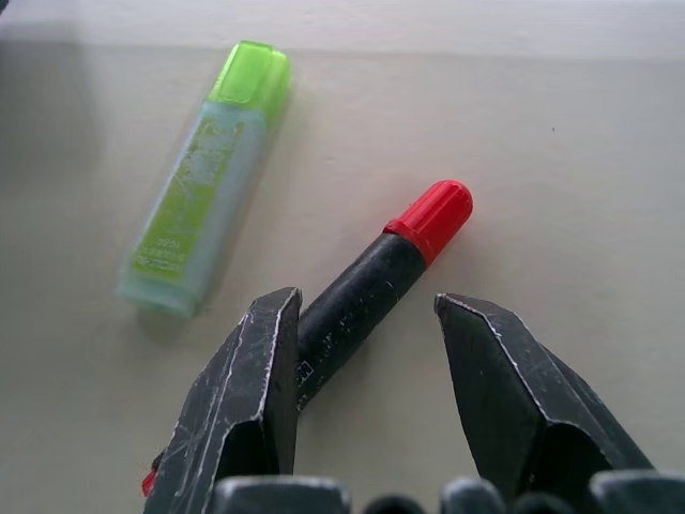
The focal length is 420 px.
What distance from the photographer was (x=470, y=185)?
0.497 feet

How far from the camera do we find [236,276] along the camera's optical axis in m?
0.14

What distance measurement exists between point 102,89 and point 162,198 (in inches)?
2.89

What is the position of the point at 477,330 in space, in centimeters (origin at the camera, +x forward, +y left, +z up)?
(7.8, -2.6, -1.4)

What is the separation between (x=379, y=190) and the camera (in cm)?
15.1

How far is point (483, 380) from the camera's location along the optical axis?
0.243 feet

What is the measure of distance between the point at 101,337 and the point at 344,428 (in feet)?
0.25

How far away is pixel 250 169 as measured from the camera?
0.15 m

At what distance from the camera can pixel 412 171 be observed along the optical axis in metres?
0.15

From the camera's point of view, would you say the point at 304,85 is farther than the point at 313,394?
Yes

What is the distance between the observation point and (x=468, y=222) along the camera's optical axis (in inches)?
5.74

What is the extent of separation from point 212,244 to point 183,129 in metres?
0.06

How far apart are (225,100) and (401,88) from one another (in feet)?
0.23

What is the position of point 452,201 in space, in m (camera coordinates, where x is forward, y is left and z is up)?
(0.135, -0.037, 0.018)

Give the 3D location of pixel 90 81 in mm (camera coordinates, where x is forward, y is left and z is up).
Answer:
(171, 101, 72)

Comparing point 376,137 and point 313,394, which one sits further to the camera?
point 376,137

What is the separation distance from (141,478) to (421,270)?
0.314ft

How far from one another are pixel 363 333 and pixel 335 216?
44 mm

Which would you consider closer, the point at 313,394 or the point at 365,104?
the point at 313,394

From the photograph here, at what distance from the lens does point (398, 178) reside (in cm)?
15.3

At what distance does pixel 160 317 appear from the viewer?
0.430 ft
